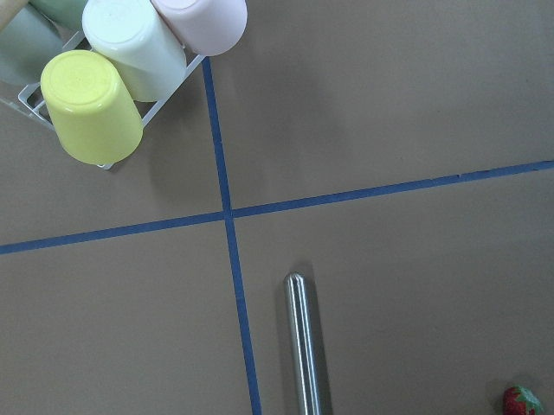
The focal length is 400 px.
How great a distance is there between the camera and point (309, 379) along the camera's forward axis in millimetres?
415

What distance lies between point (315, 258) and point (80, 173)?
281 mm

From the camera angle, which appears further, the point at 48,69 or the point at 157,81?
the point at 157,81

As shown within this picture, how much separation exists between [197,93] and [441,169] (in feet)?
0.960

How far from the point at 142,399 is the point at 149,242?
0.549 ft

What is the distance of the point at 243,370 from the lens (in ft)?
1.416

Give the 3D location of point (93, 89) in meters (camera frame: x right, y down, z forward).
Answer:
(-0.140, -0.092, 0.306)

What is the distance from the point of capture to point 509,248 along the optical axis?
44.8 centimetres

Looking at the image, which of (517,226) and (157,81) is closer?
(157,81)

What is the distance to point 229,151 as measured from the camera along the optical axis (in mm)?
458

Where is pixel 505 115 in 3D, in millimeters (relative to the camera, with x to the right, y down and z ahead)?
(264, -109, 465)

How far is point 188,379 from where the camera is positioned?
0.430 meters

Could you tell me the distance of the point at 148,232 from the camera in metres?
0.447

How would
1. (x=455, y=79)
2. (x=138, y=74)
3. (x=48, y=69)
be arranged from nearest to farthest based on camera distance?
(x=48, y=69) < (x=138, y=74) < (x=455, y=79)

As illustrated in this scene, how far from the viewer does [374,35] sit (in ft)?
1.558

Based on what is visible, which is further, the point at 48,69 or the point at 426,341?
the point at 426,341

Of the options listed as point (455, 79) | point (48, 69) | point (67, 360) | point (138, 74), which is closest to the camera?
point (48, 69)

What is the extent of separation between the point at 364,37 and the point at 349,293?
0.978 ft

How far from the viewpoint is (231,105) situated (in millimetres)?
464

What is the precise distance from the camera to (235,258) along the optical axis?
1.460 ft

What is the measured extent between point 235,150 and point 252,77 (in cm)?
8.9

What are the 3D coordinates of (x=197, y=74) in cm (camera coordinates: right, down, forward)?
(-9.3, -15.7, 46.8)

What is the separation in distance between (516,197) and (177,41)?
39.7 centimetres
